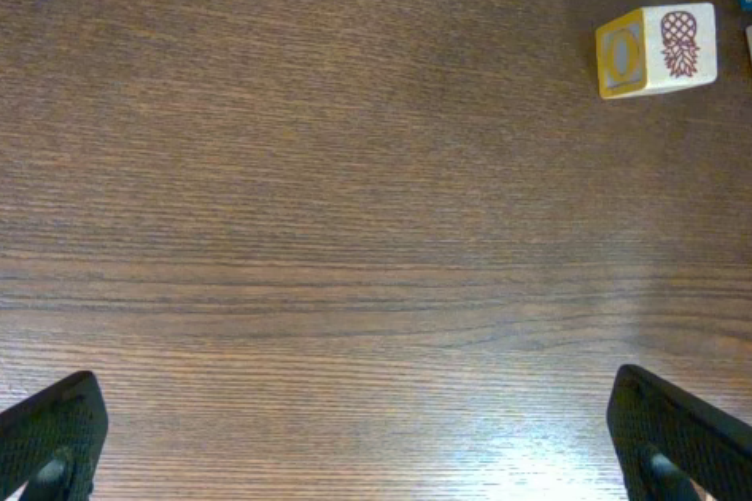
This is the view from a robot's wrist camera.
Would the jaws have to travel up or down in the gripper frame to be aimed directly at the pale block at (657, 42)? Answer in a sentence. For pointing at the pale block at (657, 42), the required vertical shift in the end effector's frame is up.
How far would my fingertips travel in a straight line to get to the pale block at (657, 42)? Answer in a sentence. The distance from the fingertips to the pale block at (657, 42) is 0.177 meters.
